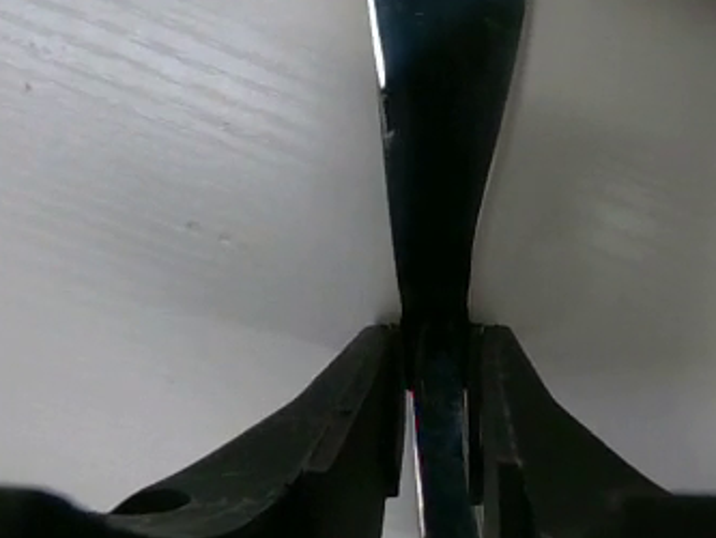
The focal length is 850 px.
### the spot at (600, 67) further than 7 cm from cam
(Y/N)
Y

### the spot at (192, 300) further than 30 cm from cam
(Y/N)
N

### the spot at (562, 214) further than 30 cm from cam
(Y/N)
N

